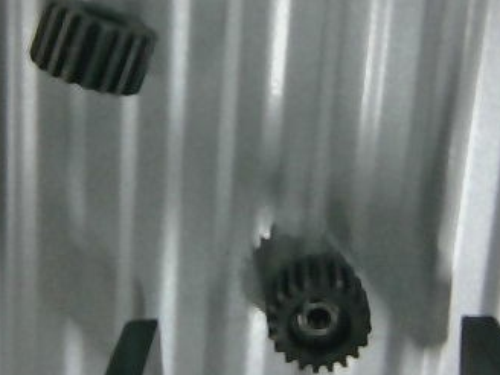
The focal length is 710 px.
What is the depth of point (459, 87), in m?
0.148
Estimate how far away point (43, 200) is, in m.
0.150
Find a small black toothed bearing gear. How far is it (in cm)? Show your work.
Position in the image: (319, 317)
Edge pixels: (306, 256), (329, 369)
Size in pixels = √((329 − 306)² + (369 − 256)²) = 115 px
Actual size ≈ 2.3 cm
Distance = focal length × actual size ÷ size in pixels = 710 × 2.3 ÷ 115 = 14.2 cm
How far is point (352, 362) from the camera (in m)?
0.159
